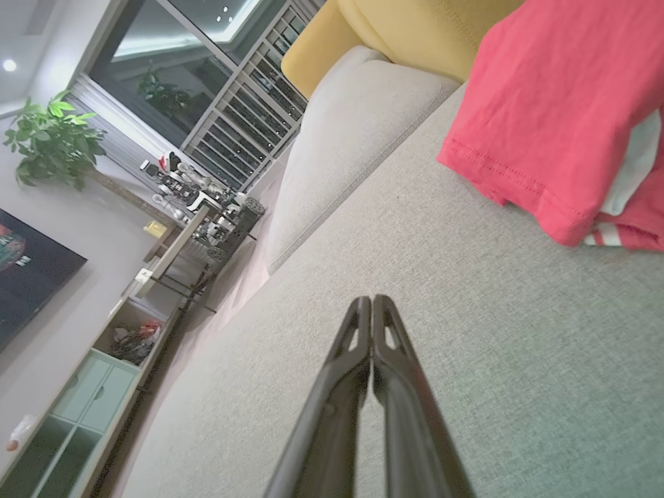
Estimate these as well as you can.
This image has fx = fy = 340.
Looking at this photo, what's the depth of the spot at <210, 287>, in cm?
301.5
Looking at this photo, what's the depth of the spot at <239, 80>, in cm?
364.4
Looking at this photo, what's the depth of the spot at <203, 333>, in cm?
226.9
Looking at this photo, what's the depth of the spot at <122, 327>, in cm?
274.2
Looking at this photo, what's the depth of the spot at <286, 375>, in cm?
30.0
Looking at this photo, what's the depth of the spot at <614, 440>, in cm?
11.5
